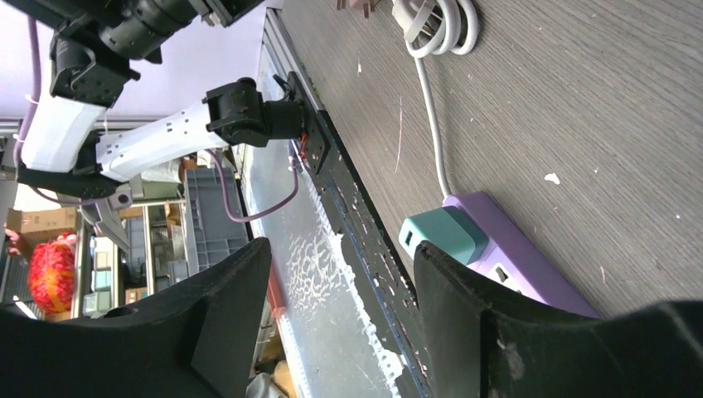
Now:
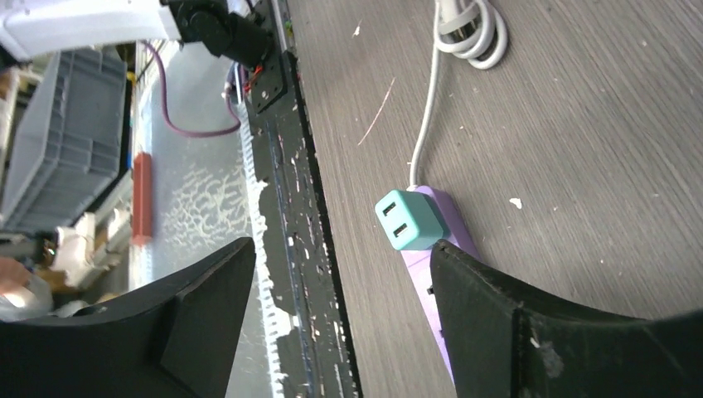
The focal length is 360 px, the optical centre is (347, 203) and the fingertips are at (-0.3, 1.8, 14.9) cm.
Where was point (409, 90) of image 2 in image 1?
[416, 103]
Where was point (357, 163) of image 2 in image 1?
[401, 190]
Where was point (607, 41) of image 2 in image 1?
out of view
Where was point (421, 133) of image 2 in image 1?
[434, 142]
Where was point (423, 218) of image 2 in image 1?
[443, 236]
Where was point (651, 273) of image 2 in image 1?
out of view
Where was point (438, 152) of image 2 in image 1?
[460, 153]
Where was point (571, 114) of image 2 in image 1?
[570, 57]
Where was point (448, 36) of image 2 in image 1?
[421, 38]
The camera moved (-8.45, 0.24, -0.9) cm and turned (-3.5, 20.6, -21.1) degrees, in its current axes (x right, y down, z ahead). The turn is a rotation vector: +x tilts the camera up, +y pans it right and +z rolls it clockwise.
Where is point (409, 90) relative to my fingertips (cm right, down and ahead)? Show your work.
Match in image 1: (416, 103)
Lens distortion: small
Corrected for the turn = (416, 103) rotated by (3.5, -20.6, 21.1) degrees = (324, 90)
Shift in x = 324 − 409 = -85 px
Pixels from centre = 324 − 347 = -23 px
Depth = (focal length × move right − pixels from centre × move ahead) / shift = (360 × (-8.45) − (-23) × (-0.9)) / (-85) = (-3042 − 20.7) / (-85) = -3062.7 / (-85) = 36.0 cm
Right of the camera = (x − centre x) × depth / focal length = (409 − 347) × 36.0 / 360 = 6.2 cm
Down from the camera = (y − centre y) × depth / focal length = (90 − 203) × 36.0 / 360 = -11.3 cm
From the fingertips = (right, down, depth) − fingertips = (6.2, -11.3, 36.0) − (-0.3, 1.8, 14.9) = (6.5, -13.1, 21.1) cm
Is that point where the fingertips would close? no
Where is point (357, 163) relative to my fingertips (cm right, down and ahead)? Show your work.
Match in image 1: (401, 190)
Lens distortion: small
Corrected for the turn = (401, 190) rotated by (3.5, -20.6, 21.1) degrees = (278, 165)
Shift in x = 278 − 357 = -79 px
Pixels from centre = 278 − 347 = -69 px
Depth = (focal length × move right − pixels from centre × move ahead) / shift = (360 × (-8.45) − (-69) × (-0.9)) / (-79) = (-3042 − 62.1) / (-79) = -3104.1 / (-79) = 39.3 cm
Right of the camera = (x − centre x) × depth / focal length = (357 − 347) × 39.3 / 360 = 1.1 cm
Down from the camera = (y − centre y) × depth / focal length = (163 − 203) × 39.3 / 360 = -4.4 cm
From the fingertips = (right, down, depth) − fingertips = (1.1, -4.4, 39.3) − (-0.3, 1.8, 14.9) = (1.4, -6.2, 24.4) cm
Is that point where the fingertips would close? no
